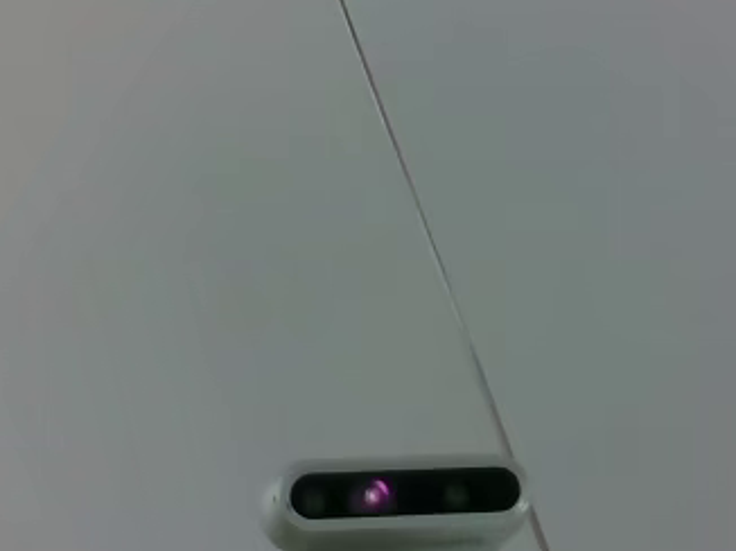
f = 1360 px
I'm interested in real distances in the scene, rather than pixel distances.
What is the Euclidean distance between the point at [197, 118] and the point at [64, 285]? Best guess: 0.121 m.
Along the viewing direction, how far away is the point at [165, 351]? I'd estimate 0.768 m.
Estimate the distance from the camera to the point at [197, 118]. The depth is 0.786 m.
